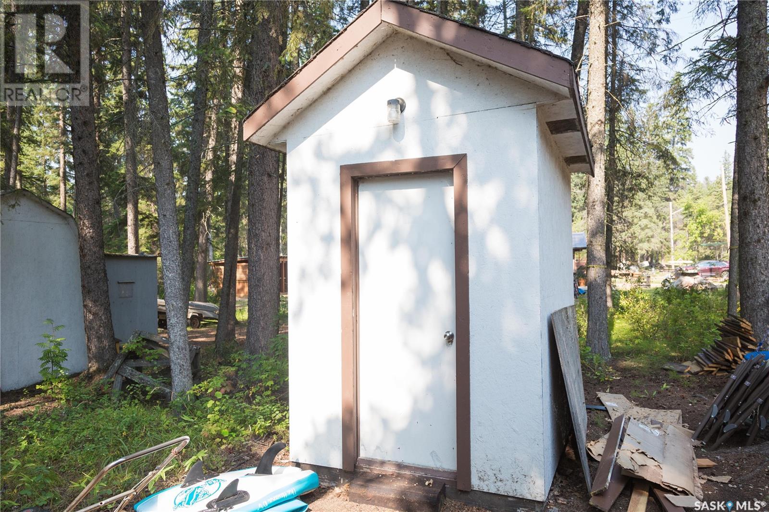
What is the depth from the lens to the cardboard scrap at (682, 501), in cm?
371.7
